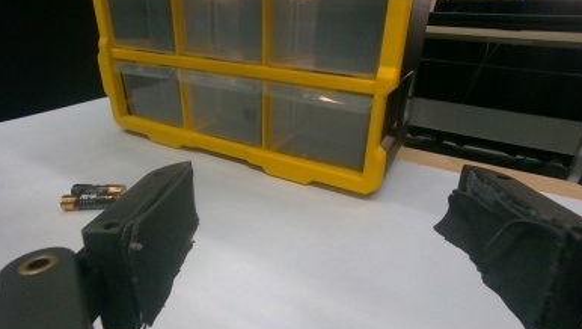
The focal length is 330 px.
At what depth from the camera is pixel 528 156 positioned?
1.703m

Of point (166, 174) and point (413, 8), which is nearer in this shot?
point (166, 174)

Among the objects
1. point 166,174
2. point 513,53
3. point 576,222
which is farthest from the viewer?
point 513,53

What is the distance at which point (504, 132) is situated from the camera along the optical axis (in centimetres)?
154.6

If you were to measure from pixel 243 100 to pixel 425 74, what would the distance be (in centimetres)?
150.5

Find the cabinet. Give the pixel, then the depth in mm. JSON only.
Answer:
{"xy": [382, 97], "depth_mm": 290}

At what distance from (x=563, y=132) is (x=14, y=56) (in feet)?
6.699

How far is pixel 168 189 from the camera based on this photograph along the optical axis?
3.25 inches

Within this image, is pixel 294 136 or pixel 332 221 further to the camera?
pixel 294 136

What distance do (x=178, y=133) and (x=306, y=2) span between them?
232mm

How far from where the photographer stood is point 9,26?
0.884 m

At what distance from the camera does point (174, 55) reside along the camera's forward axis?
394mm

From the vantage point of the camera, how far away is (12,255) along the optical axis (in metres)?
0.252

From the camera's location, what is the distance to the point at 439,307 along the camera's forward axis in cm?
21.9

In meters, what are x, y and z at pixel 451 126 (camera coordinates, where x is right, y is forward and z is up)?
(0.813, 1.655, 0.195)

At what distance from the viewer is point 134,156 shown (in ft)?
1.368

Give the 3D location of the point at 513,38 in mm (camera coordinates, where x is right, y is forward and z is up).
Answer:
(659, 964, 374)

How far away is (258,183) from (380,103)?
156 millimetres
